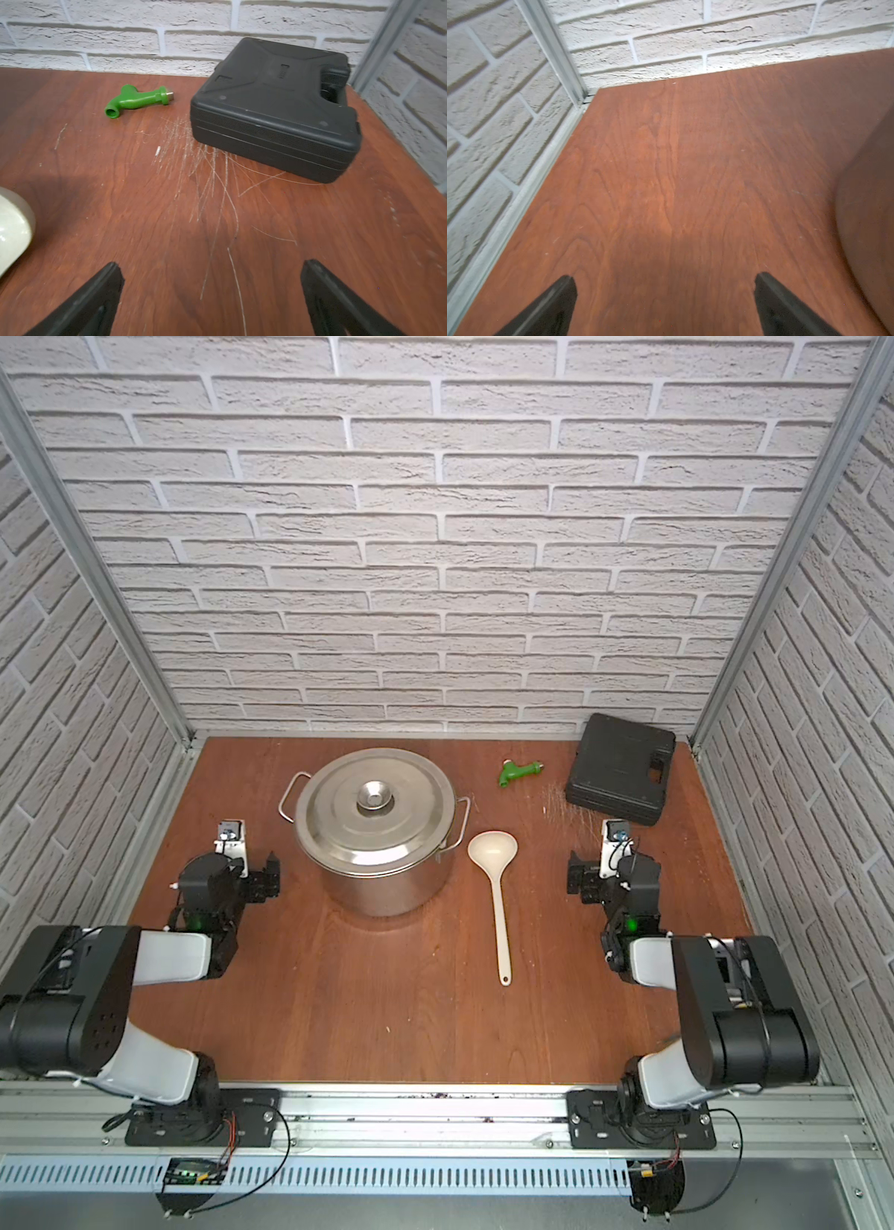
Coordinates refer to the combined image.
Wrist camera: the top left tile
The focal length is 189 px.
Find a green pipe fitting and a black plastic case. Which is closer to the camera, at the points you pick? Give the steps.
Green pipe fitting: pixel (137, 99), depth ≈ 29.4 cm
Black plastic case: pixel (274, 110), depth ≈ 20.2 cm
Depths: 20.2 < 29.4
Answer: black plastic case
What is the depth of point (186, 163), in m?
0.23
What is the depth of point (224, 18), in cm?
35.0
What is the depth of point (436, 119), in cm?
27.9
